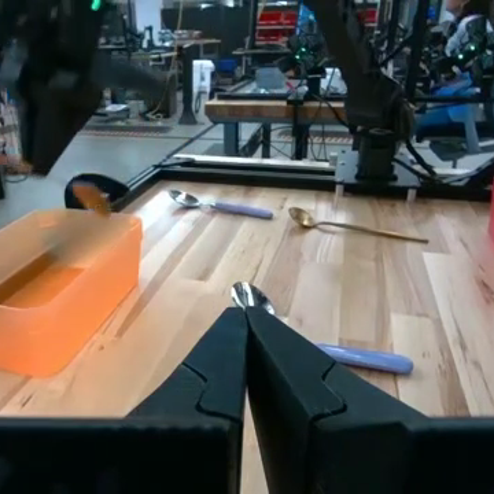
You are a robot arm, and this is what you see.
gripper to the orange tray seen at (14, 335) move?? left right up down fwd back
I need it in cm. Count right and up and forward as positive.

(-14.9, -10.9, 18.0)

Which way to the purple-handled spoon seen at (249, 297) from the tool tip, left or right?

right

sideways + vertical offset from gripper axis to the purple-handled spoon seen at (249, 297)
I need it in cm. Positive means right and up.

(2.7, -12.6)

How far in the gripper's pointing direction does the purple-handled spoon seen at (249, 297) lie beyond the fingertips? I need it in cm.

27.8

